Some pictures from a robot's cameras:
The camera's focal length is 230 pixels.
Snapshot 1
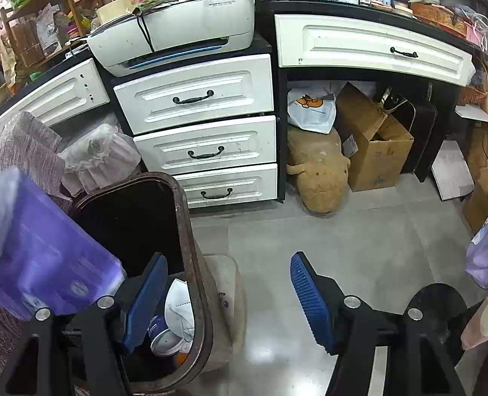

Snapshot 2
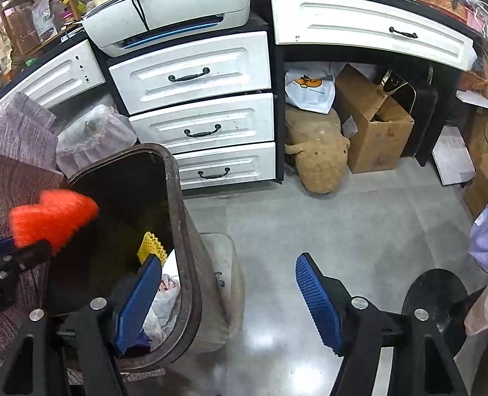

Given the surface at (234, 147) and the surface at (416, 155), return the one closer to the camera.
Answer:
the surface at (234, 147)
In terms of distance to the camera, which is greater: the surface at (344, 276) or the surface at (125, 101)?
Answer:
the surface at (344, 276)
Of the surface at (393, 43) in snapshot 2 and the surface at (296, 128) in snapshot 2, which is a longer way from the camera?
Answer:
the surface at (296, 128) in snapshot 2
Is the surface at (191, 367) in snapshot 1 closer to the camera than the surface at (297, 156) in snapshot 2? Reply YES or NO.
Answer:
YES
